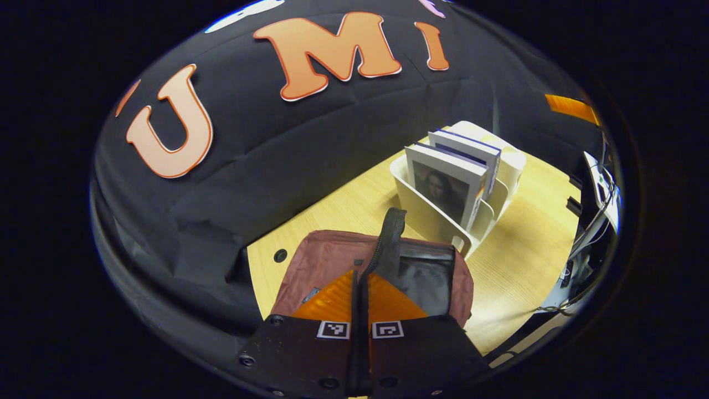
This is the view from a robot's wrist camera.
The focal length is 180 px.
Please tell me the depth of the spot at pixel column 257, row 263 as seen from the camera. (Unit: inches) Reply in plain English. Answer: Roughly 20.8 inches from the viewpoint.
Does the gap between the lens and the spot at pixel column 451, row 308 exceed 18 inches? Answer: No
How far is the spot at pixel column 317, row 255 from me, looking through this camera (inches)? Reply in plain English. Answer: I'd say 15.1 inches.
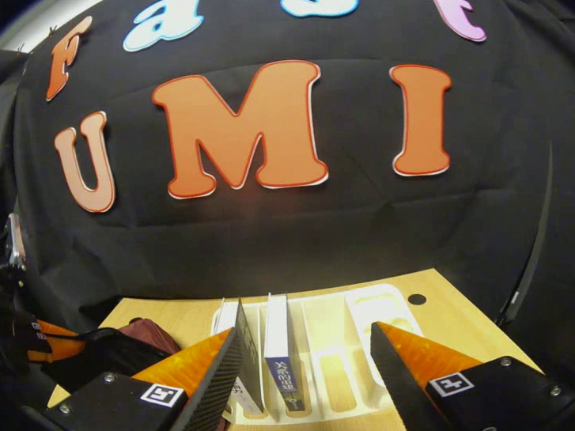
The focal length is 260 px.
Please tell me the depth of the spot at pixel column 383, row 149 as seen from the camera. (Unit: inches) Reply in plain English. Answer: Roughly 19.9 inches from the viewpoint.
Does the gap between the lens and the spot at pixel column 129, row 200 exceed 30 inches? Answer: No
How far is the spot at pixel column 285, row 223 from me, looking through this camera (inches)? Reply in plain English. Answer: I'd say 23.3 inches.
